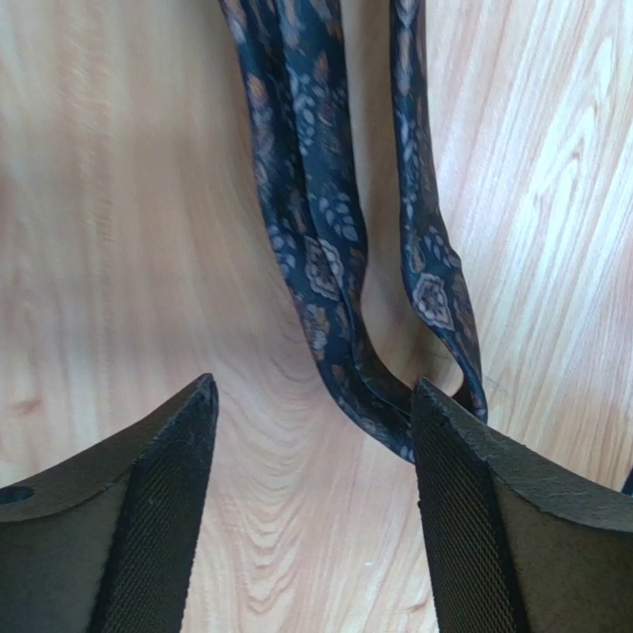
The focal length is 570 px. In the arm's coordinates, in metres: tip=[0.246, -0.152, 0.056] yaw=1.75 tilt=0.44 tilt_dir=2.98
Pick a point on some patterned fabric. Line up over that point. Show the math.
Patterned fabric: pixel (287, 32)
Going straight down, the gripper lands at: (290, 308)
Gap right in the picture ≈ -0.003 m
Gap up in the picture ≈ 0.085 m
Picture right, in the arm's axes = (cos(yaw), sin(yaw)) = (cos(1.75), sin(1.75)) = (-0.178, 0.984)
Picture up, in the arm's axes = (-sin(yaw), cos(yaw)) = (-0.984, -0.178)
Move = gap right * picture right + gap up * picture up = -0.003 * (-0.178, 0.984) + 0.085 * (-0.984, -0.178) = (-0.083, -0.018) m
New position = tip + move = (0.246, -0.152) + (-0.083, -0.018) = (0.163, -0.170) m
Length of the move = sqrt((-0.083)^2 + (-0.018)^2) = 0.085 m
Lined up already (within 0.02 m)? 0.085 >= 0.02, so no
